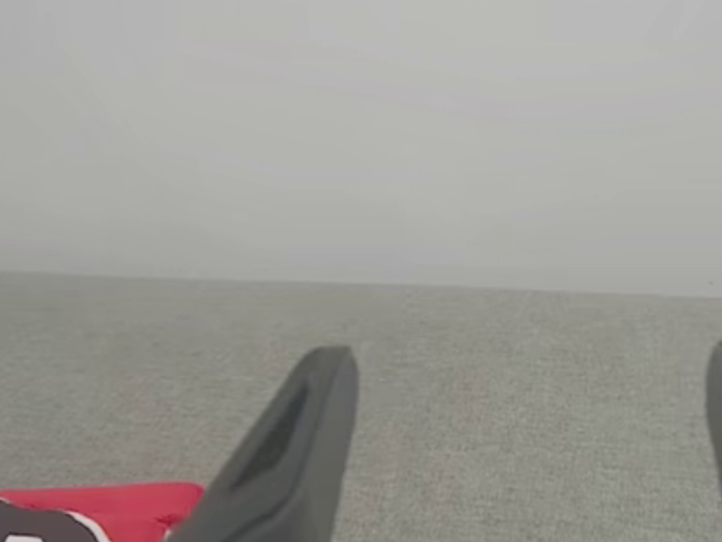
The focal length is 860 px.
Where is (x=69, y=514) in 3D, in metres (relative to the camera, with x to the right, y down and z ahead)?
(-0.081, 0.069, 0.268)

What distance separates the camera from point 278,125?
2.174 feet

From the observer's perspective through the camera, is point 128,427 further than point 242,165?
No

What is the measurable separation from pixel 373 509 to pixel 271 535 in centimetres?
24.5

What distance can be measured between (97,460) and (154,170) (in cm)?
38.1

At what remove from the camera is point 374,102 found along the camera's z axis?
2.086ft

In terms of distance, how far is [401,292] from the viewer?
47.8cm

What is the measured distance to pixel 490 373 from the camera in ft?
1.285

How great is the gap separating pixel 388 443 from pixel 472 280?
0.345 m

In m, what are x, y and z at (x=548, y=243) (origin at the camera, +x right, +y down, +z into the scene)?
(0.144, -0.019, 0.655)

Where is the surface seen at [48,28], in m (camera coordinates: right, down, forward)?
(-0.227, -0.178, 0.672)

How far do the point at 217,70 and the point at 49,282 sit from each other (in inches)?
7.95

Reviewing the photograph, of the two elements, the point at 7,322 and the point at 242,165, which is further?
the point at 242,165

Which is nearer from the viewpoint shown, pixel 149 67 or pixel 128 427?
pixel 128 427

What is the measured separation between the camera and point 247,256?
722 mm

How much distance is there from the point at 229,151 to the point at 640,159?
0.310 meters

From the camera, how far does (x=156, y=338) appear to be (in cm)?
45.8

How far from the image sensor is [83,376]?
42.5cm

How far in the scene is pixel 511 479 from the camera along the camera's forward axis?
324 mm

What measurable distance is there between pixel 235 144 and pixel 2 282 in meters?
0.198

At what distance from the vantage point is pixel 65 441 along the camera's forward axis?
1.242ft
